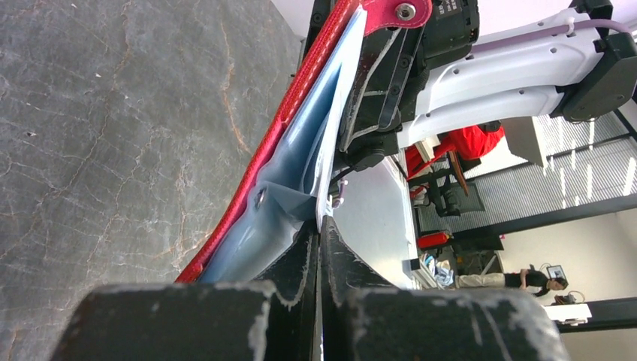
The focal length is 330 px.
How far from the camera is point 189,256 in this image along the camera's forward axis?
27.5cm

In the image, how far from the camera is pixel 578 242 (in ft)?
11.824

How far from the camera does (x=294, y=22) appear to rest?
62.8 centimetres

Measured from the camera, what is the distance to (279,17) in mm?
581

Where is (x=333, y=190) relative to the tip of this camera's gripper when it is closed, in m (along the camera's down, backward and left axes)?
(-0.003, -0.399, -0.019)

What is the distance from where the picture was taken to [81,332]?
3.1cm

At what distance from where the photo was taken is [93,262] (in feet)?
0.689

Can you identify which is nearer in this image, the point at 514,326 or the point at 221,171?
the point at 514,326

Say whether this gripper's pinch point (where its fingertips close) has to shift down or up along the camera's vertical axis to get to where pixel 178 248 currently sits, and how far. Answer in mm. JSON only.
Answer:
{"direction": "down", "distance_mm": 37}

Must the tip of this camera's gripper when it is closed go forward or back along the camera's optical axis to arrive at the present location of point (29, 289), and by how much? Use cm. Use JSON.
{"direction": "forward", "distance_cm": 3.0}

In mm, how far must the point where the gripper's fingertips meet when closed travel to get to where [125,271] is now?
163

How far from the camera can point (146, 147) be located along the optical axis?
27.0cm

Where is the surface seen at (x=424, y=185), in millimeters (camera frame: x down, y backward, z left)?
(47, -3862, -1191)

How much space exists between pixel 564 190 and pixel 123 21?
436.3cm

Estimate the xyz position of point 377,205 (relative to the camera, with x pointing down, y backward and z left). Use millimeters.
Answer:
(55, -733, -121)

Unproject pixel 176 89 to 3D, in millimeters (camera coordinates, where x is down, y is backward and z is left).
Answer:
(-90, -317, 144)

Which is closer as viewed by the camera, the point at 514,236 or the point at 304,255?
the point at 304,255

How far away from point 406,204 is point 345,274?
911mm

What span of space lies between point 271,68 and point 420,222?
12.813 feet

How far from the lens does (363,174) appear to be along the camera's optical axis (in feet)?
2.337

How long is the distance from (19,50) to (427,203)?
405.8 centimetres

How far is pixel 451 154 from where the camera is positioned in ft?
10.460

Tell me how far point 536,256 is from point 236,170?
4.340m

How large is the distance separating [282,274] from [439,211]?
13.088ft

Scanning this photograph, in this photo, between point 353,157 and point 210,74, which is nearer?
point 210,74

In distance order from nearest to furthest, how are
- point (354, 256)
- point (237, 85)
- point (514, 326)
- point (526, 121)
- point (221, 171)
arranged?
point (514, 326), point (354, 256), point (221, 171), point (237, 85), point (526, 121)

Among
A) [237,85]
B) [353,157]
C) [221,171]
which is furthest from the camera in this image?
[353,157]
